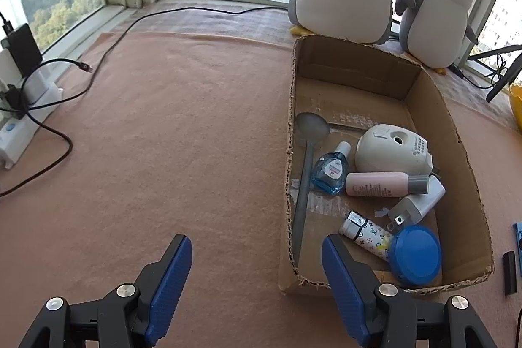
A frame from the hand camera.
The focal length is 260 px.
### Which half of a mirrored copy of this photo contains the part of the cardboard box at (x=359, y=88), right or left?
left

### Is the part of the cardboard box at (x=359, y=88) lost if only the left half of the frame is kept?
yes

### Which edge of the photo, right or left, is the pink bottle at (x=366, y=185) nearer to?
right

